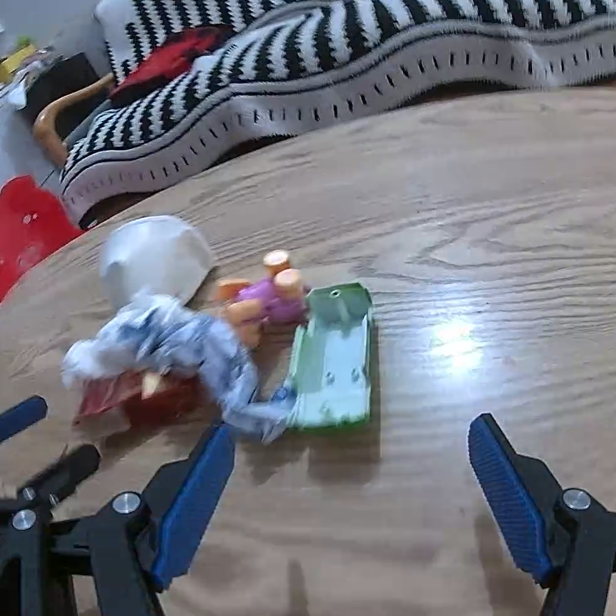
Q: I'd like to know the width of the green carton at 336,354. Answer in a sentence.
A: It measures about 3.7cm.
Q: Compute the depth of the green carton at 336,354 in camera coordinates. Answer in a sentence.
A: It's about 18.5cm away.
